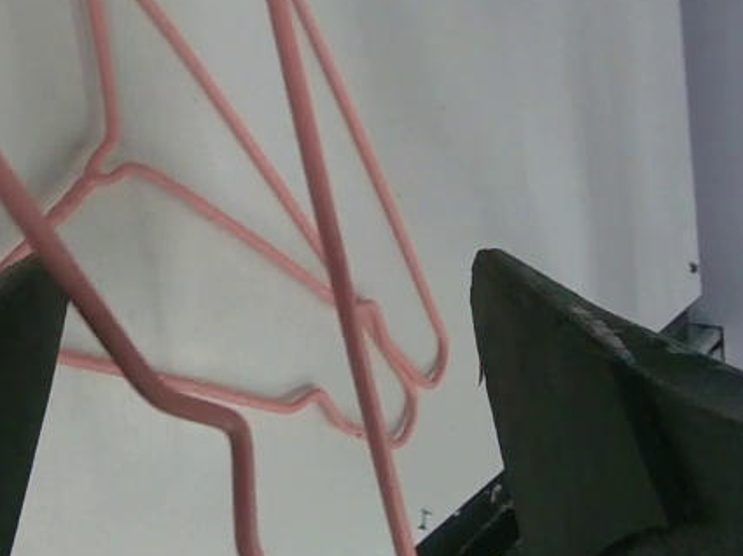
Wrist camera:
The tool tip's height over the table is 4.2 in.
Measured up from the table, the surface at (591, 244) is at 0.0 in.
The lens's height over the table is 8.4 in.
